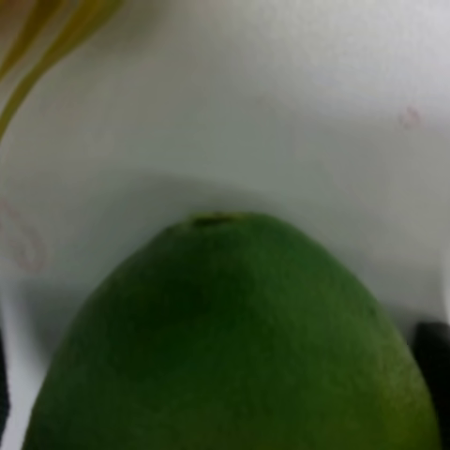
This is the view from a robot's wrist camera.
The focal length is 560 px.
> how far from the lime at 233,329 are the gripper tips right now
Around 40 mm.
